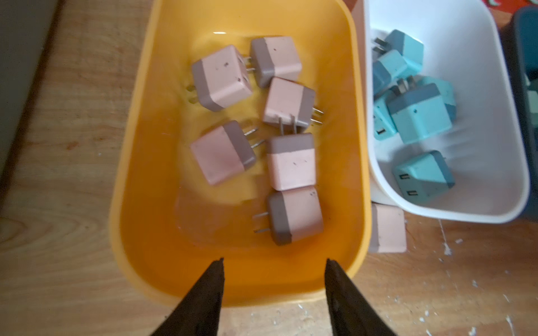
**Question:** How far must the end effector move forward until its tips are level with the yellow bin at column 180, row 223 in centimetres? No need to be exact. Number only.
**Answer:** 6

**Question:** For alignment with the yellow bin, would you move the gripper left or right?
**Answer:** left

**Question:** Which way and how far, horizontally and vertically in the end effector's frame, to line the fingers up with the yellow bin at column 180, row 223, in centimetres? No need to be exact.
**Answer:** left 8; down 3

